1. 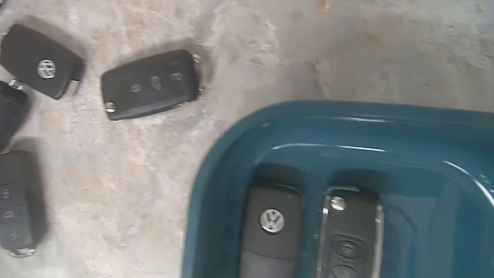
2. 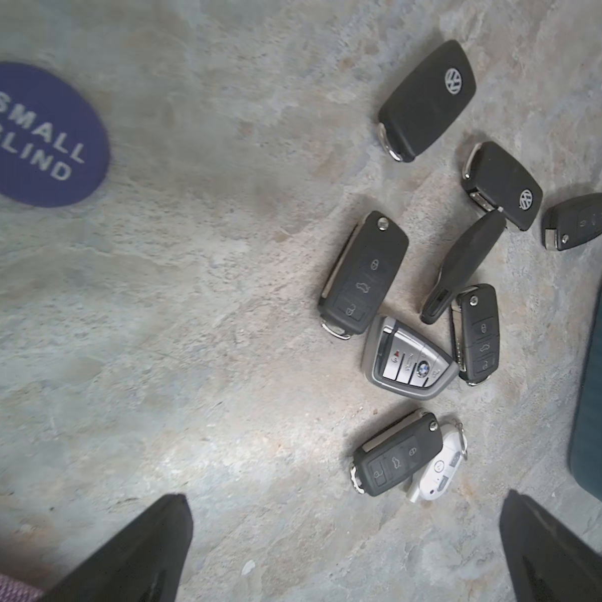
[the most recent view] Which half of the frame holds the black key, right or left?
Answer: right
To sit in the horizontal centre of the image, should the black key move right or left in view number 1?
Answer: right
